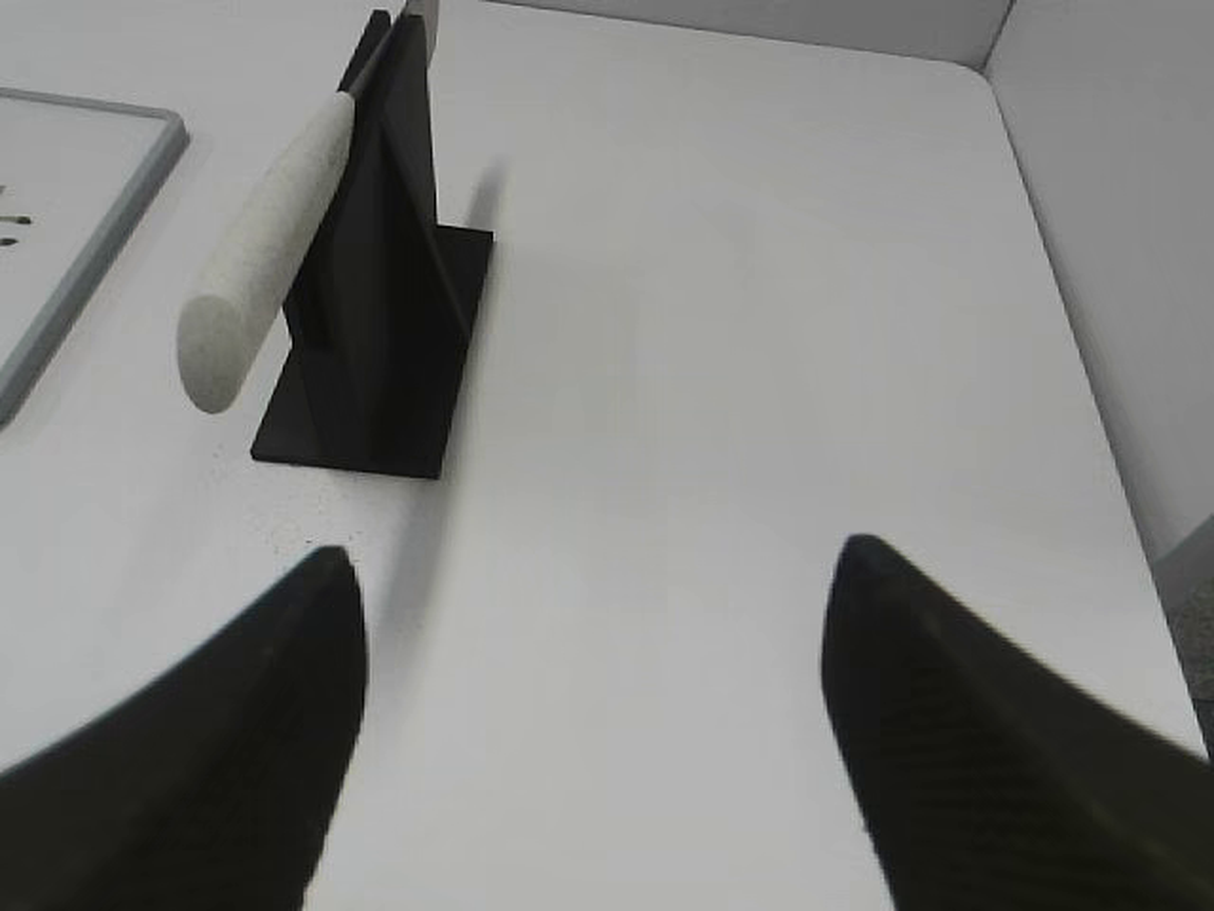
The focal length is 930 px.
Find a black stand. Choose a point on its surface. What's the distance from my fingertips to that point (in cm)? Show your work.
Where the fingertips would meet: at (602, 616), depth: about 12.1 cm
Black stand: at (382, 304), depth: about 38.2 cm
Forward = object depth - fingertip depth = 38.2 - 12.1 = 26.1 cm
Right of the fingertips: about -9.3 cm
Down from the fingertips: about -7.3 cm
Distance = sqrt(forward^2 + right^2 + down^2) = sqrt(26.1^2 + (-9.3)^2 + (-7.3)^2) = 28.7 cm
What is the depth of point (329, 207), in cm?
31.3
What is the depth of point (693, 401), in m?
0.438
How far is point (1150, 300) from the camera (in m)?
0.450
